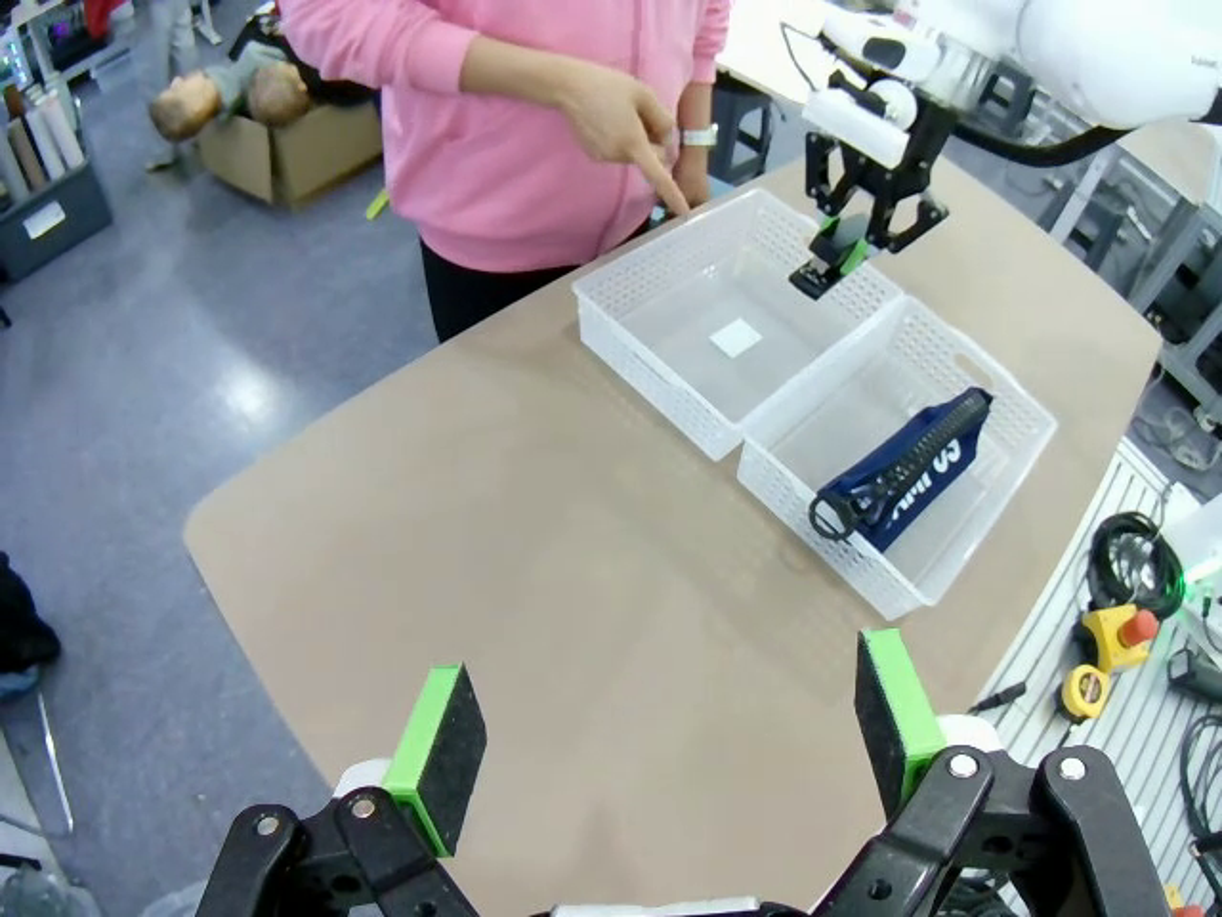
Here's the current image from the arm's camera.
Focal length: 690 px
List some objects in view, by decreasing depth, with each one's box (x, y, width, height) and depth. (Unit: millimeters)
- black stool: [974, 63, 61, 75]; 2783 mm
- black stool: [1037, 181, 90, 90]; 2202 mm
- black stool: [710, 73, 63, 112]; 1936 mm
- cardboard box: [199, 103, 183, 101]; 1931 mm
- gray storage bin: [0, 160, 113, 121]; 1884 mm
- white paper square: [23, 201, 44, 40]; 1817 mm
- mannequin head: [149, 71, 72, 70]; 1757 mm
- mannequin head: [246, 63, 65, 65]; 1733 mm
- wristwatch: [680, 122, 38, 25]; 873 mm
- black coiled cable: [1086, 512, 98, 109]; 763 mm
- white plastic basket: [575, 189, 328, 271]; 728 mm
- white plastic basket: [739, 298, 317, 323]; 720 mm
- white paper square: [710, 319, 52, 40]; 720 mm
- navy blue pouch: [810, 388, 183, 164]; 539 mm

